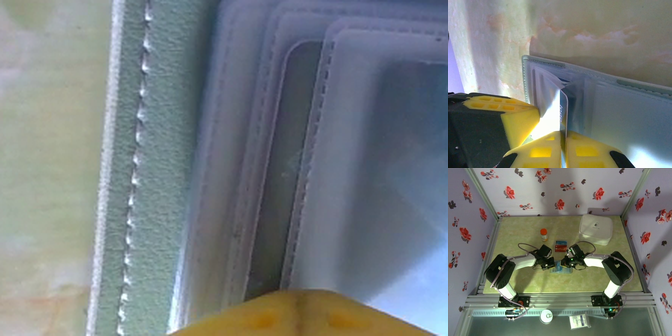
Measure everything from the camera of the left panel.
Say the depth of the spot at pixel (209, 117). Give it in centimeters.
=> 7.9 centimeters
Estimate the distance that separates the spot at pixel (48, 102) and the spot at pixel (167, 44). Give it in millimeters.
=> 16 millimeters
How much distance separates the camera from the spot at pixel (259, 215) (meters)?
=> 0.087 meters
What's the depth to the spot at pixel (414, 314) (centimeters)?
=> 10.7 centimeters
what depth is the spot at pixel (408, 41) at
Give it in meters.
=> 0.081 meters
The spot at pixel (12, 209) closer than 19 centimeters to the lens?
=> yes
